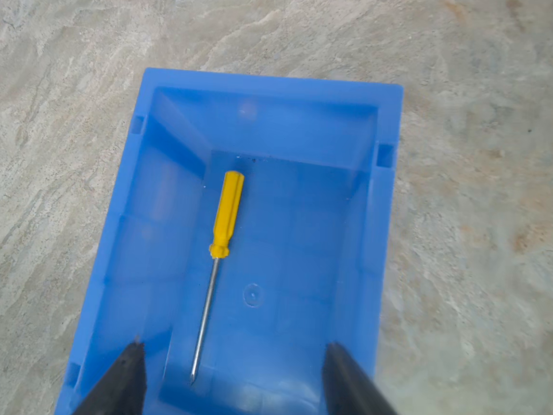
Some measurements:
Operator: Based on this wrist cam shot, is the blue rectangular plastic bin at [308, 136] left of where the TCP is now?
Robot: No
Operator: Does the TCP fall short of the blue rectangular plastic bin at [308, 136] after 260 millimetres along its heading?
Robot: No
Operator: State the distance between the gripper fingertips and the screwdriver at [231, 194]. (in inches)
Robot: 7.2 inches
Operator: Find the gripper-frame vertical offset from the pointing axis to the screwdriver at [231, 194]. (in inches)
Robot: 1.9 inches down
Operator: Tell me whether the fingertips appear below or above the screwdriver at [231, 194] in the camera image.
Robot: Below
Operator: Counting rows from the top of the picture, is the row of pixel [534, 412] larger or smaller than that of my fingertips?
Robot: Larger
